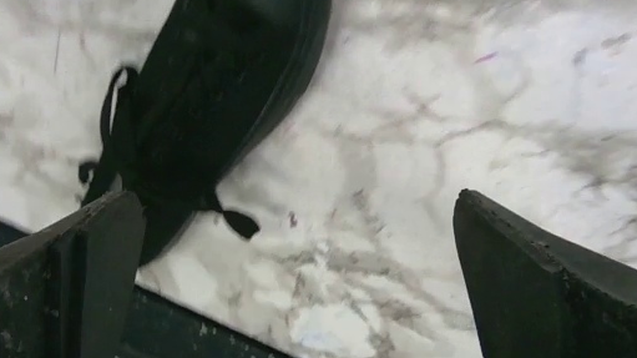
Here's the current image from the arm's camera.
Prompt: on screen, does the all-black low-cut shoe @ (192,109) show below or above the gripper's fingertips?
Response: Above.

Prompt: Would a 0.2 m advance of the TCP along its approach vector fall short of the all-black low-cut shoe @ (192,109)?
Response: No.

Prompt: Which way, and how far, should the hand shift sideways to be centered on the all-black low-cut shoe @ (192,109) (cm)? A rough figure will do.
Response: Left 6 cm.

